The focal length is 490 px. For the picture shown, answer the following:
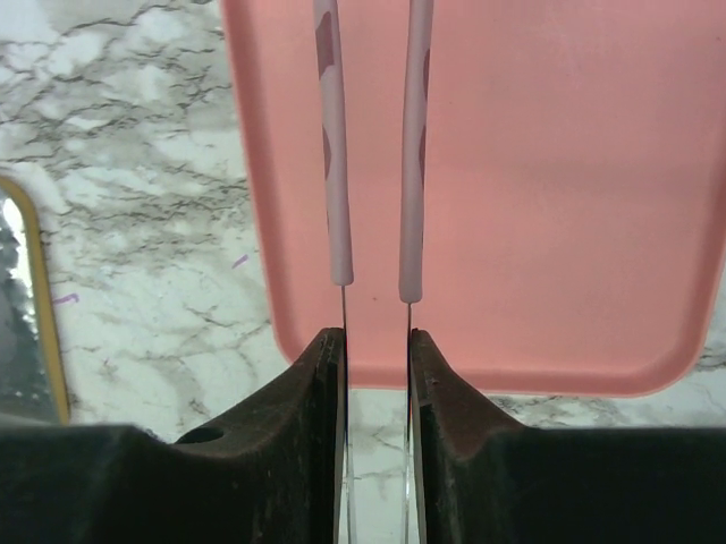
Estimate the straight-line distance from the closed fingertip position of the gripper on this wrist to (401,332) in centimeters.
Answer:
12.4

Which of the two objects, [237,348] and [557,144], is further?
[237,348]

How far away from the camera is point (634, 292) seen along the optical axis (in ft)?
0.777

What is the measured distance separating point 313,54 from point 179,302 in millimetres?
160

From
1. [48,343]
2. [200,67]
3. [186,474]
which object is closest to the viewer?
[186,474]

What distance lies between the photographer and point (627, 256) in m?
0.230

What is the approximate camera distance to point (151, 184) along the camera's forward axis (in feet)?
0.871

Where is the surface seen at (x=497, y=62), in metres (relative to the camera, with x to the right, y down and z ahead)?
(0.058, -0.090, 0.208)

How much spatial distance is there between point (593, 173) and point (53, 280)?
306 mm

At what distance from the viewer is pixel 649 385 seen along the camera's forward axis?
25.1 centimetres

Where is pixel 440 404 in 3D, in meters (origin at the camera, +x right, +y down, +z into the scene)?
(0.014, 0.023, 0.086)

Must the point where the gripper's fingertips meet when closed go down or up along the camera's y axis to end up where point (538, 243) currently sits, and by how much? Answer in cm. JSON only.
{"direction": "up", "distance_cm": 3.4}

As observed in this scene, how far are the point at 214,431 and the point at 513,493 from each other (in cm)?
5.4

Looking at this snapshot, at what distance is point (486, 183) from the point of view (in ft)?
0.753

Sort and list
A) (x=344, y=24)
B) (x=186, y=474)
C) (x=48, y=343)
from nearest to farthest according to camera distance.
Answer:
(x=186, y=474) < (x=344, y=24) < (x=48, y=343)

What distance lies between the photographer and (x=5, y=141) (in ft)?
0.889

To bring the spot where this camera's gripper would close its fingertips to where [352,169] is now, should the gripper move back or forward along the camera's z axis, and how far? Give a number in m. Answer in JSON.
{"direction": "forward", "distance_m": 0.090}

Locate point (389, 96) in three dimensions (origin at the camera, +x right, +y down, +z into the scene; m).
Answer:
(0.012, -0.079, 0.222)

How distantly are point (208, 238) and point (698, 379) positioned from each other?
277mm

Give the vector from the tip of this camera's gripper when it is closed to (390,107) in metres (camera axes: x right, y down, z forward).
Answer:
(0.008, -0.095, 0.074)

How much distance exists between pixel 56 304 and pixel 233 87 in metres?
0.187

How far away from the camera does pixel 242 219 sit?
264 millimetres

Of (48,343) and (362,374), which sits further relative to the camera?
(48,343)

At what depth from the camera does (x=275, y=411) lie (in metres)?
0.084

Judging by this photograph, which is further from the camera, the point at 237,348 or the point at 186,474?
the point at 237,348

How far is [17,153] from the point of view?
27.3cm
